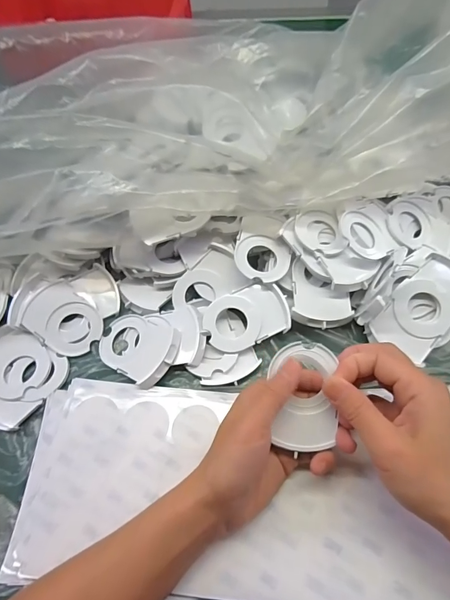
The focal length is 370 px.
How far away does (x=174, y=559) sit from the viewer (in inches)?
9.13

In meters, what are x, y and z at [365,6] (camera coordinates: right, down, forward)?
(0.122, -0.253, 0.325)

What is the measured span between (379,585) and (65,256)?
0.386m

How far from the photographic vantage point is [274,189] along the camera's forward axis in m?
0.358

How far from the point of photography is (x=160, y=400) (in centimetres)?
32.6

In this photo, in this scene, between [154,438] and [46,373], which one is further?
[46,373]

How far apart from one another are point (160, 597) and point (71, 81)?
417mm

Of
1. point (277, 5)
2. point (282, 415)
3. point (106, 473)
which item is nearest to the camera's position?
point (282, 415)

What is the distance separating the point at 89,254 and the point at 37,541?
0.251 metres

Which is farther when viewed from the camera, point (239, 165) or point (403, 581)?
point (239, 165)

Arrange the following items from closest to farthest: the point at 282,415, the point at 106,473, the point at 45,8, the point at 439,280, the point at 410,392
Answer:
the point at 410,392 → the point at 282,415 → the point at 106,473 → the point at 439,280 → the point at 45,8

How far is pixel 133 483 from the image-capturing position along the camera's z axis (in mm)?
290

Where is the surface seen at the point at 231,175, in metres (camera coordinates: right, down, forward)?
(0.007, -0.126, 0.382)

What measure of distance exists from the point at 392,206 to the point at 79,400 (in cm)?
35.0

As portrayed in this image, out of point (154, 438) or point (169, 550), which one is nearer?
point (169, 550)

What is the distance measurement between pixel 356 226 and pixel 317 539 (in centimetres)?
26.6

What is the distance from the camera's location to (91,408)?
12.83 inches

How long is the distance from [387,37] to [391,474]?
1.207ft

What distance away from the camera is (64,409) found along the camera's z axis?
0.329 metres

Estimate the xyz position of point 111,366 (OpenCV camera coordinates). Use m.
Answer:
(-0.104, 0.062, 0.349)

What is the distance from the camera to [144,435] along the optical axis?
30.9 centimetres

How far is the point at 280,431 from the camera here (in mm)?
265

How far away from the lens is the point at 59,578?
0.229 meters
